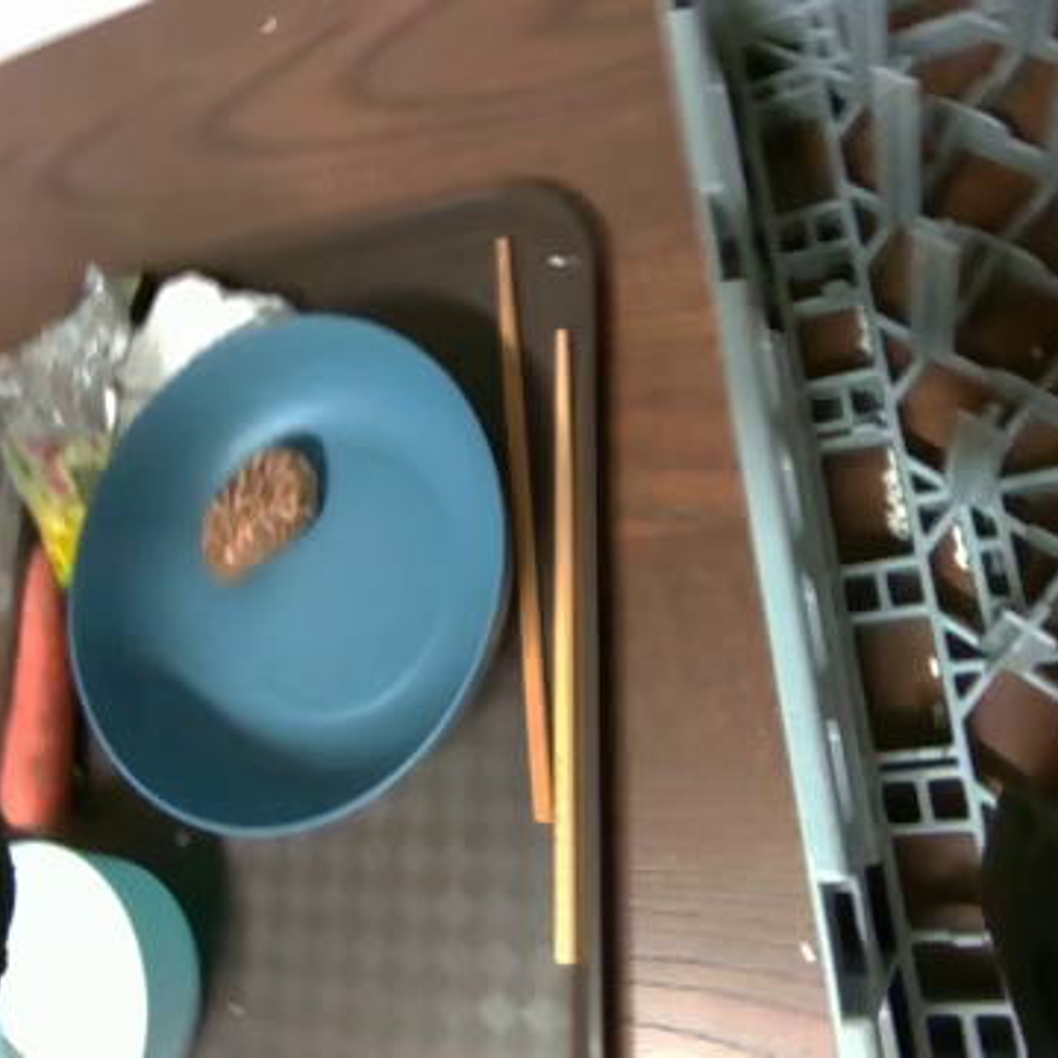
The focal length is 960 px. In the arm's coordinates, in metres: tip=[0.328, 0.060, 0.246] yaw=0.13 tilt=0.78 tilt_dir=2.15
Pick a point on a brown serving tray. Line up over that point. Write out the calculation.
Brown serving tray: at (371, 921)
Going straight down, the gripper lands at: (805, 805)
Error right in the image ~ -0.164 m
Error up in the image ~ -0.046 m
Image right, in the arm's axes = (cos(yaw), sin(yaw)) = (cos(0.13), sin(0.13)) = (0.992, 0.130)
Image up, in the arm's axes = (-sin(yaw), cos(yaw)) = (-0.130, 0.992)
Move = error right * image right + error up * image up = -0.164 * (0.992, 0.130) + (-0.046) * (-0.130, 0.992) = (-0.157, -0.067) m
New position = tip + move = (0.328, 0.060) + (-0.157, -0.067) = (0.171, -0.007) m
Distance to move = sqrt((-0.157)**2 + (-0.067)**2) = 0.171 m
Lined up before moving (within 0.02 m)? 0.171 >= 0.02, so no
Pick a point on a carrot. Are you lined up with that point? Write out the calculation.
Carrot: at (36, 745)
Going straight down, the gripper lands at: (805, 805)
Error right in the image ~ -0.326 m
Error up in the image ~ 0.020 m
Image right, in the arm's axes = (cos(yaw), sin(yaw)) = (cos(0.13), sin(0.13)) = (0.992, 0.130)
Image up, in the arm's axes = (-sin(yaw), cos(yaw)) = (-0.130, 0.992)
Move = error right * image right + error up * image up = -0.326 * (0.992, 0.130) + 0.020 * (-0.130, 0.992) = (-0.326, -0.023) m
New position = tip + move = (0.328, 0.060) + (-0.326, -0.023) = (0.002, 0.037) m
Distance to move = sqrt((-0.326)**2 + (-0.023)**2) = 0.327 m
Lined up (within 0.02 m)? 0.327 >= 0.02, so no
